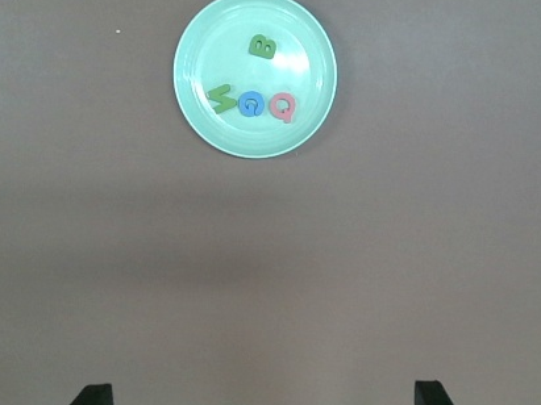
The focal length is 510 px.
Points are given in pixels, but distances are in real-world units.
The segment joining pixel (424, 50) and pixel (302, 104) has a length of 16.6cm.
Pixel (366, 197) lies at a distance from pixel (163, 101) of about 28.9cm.
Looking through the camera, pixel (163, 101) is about 66.1cm away.
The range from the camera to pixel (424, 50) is 62.3cm.
